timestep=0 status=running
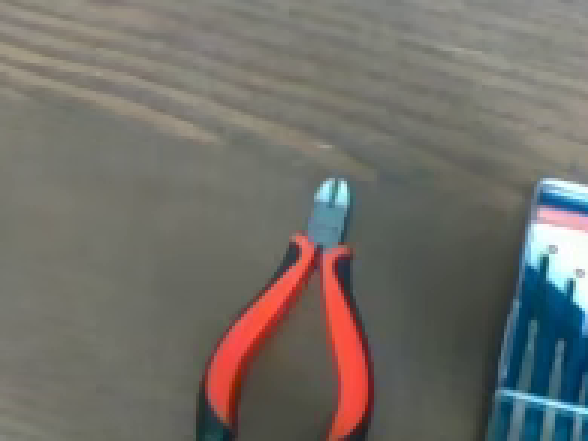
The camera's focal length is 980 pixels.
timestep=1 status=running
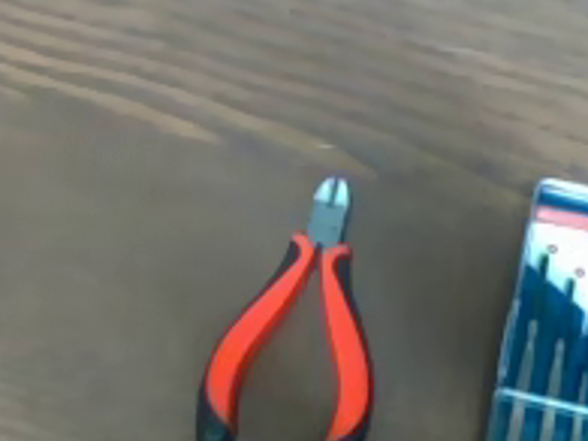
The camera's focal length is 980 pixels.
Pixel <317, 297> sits 35 centimetres from the camera.
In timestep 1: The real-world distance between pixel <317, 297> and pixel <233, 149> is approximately 7 centimetres.
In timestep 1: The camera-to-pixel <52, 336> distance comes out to 34 centimetres.
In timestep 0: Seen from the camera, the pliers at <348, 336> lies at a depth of 33 centimetres.
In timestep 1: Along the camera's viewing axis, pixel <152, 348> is 34 centimetres out.
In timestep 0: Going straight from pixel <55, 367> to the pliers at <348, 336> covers 10 centimetres.
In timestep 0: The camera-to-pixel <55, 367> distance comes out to 34 centimetres.
